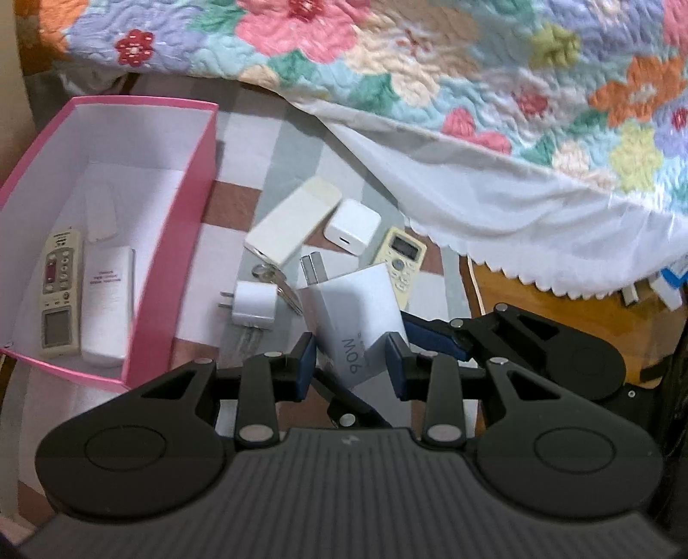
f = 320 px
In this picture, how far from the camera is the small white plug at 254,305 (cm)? roughly 28.4 centimetres
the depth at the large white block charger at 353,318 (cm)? roughly 15.3 centimetres
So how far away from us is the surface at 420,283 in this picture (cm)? roughly 38.8 centimetres
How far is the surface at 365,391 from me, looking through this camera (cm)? roughly 30.0 centimetres
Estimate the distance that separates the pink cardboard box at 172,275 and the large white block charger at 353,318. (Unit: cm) roughly 17.3 centimetres
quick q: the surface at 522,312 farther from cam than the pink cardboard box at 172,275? no
